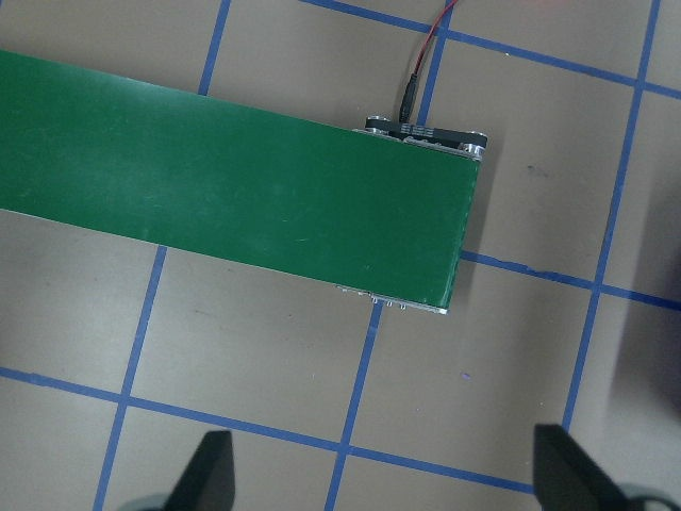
In the depth comparison of the green conveyor belt seen at (233,191) and the surface at (652,58), the closer one is the green conveyor belt seen at (233,191).
The estimated depth of the surface at (311,274) from the camera is 0.467 meters.
The surface at (255,198) has a depth from the camera of 0.467 meters.
Relative to the camera, the surface at (488,347) sits at a depth of 0.550 meters.
The estimated depth of the surface at (192,397) from the camera is 0.534 meters.
The z-distance from the camera to the surface at (634,435) is 0.557 meters.
In the real scene, the green conveyor belt seen at (233,191) and the surface at (634,435) are separated by 0.518 meters, point to point.
The camera is separated from the surface at (472,248) by 0.551 meters.
